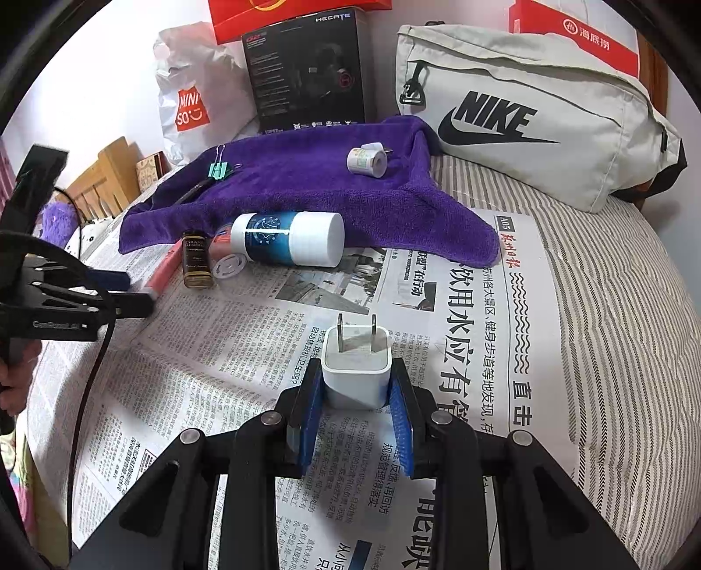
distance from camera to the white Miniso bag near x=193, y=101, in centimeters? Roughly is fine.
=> 31 centimeters
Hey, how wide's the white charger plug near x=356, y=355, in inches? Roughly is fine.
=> 1 inch
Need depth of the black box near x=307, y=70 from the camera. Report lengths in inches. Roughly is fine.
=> 13 inches
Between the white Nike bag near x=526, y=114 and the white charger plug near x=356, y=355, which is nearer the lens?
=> The white charger plug
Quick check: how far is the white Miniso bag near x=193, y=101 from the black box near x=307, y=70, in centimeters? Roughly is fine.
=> 21 centimeters
